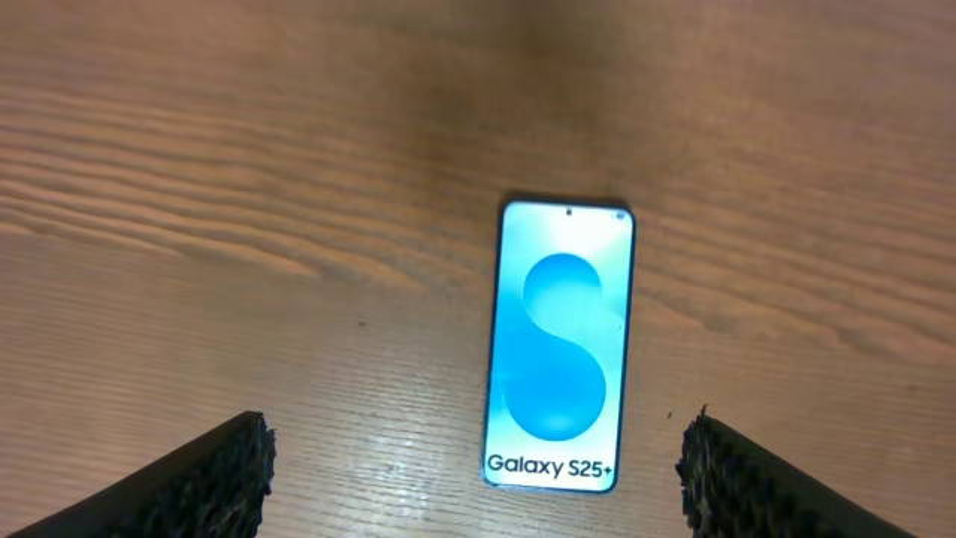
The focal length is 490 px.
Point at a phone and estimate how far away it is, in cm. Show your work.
Pixel: (565, 241)
Endpoints: (548, 489), (569, 203)
Span in pixels = √((569 − 548)² + (489 − 203)²) = 287 px
Actual span ≈ 15.8 cm
Distance = focal length × actual span ÷ span in pixels = 490 × 15.8 ÷ 287 = 27.0 cm
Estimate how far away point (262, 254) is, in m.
0.274
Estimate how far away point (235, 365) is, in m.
0.272
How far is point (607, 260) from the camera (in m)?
0.270
